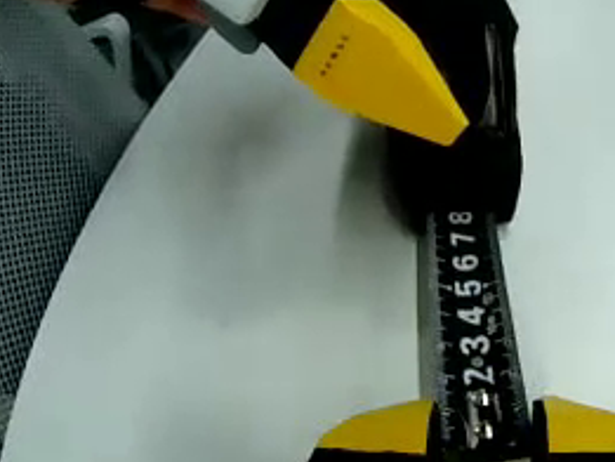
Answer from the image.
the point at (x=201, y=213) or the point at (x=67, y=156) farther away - The point at (x=67, y=156).
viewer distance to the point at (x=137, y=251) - 235 millimeters.
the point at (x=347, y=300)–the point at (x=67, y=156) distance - 201 millimeters.
